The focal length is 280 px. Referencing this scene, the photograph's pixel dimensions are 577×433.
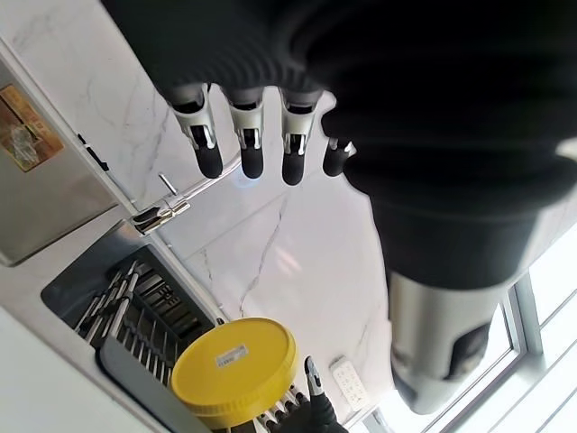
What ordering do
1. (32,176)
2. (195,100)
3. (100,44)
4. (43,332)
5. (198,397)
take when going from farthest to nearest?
(100,44), (32,176), (198,397), (43,332), (195,100)

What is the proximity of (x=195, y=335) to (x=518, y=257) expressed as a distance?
0.595 metres

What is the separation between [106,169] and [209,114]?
57.7 cm

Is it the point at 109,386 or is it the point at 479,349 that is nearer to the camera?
the point at 479,349

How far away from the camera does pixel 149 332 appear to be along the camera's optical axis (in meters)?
0.476

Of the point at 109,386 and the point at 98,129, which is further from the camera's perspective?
the point at 98,129

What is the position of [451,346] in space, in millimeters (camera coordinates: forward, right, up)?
(74, 42, -30)

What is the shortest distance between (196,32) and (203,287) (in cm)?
71.0

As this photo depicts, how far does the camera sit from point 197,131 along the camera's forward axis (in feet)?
0.449

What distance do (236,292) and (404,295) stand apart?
72.0cm

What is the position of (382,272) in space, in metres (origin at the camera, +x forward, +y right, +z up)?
(0.923, 0.294, -0.130)

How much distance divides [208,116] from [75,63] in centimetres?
61.5

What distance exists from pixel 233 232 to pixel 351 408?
764mm

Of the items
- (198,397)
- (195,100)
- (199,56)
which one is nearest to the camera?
(199,56)

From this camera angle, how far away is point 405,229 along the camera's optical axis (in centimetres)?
6.0

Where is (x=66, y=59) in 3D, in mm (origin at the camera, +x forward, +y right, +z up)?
(528, -429, 329)

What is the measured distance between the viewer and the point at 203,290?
2.293 ft

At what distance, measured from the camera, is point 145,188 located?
24.52 inches

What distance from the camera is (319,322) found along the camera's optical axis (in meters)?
0.874

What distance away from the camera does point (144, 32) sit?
0.065m

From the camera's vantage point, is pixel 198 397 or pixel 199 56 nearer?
pixel 199 56

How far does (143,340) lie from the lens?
0.432m

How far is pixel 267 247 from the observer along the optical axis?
29.83 inches
